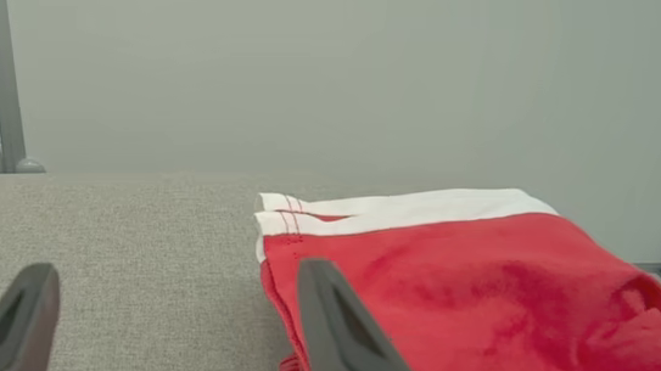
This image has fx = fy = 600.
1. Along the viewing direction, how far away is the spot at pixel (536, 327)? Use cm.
24.6 cm
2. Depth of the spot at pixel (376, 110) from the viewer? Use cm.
73.5 cm
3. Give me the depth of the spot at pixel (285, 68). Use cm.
67.7 cm
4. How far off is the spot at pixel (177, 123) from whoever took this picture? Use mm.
669 mm
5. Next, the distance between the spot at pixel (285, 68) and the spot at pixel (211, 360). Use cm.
46.4 cm
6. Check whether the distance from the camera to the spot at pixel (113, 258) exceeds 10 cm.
yes
